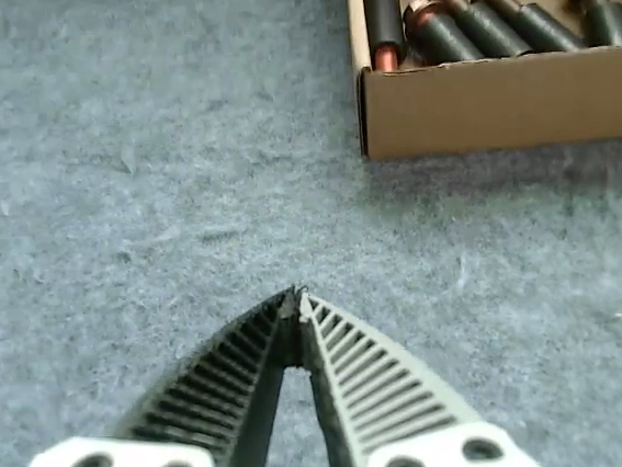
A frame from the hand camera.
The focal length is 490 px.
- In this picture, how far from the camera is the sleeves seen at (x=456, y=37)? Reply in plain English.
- The range from the camera to the sleeves seen at (x=456, y=37) is 20.5 cm.
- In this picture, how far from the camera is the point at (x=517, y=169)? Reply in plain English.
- The range from the camera to the point at (x=517, y=169) is 19.4 cm.
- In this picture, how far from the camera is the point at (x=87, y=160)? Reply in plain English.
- The range from the camera to the point at (x=87, y=160) is 22.5 cm.
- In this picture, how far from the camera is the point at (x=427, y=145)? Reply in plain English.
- The range from the camera to the point at (x=427, y=145) is 19.7 cm.
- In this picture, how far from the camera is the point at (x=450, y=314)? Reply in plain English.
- The range from the camera to the point at (x=450, y=314) is 17.3 cm.
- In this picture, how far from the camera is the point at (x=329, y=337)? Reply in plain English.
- The range from the camera to the point at (x=329, y=337) is 10.9 cm.
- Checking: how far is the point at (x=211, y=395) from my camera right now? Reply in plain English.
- The point at (x=211, y=395) lies at roughly 9.2 cm from the camera.
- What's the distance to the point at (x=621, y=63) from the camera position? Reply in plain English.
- The camera depth at the point at (x=621, y=63) is 16.0 cm.
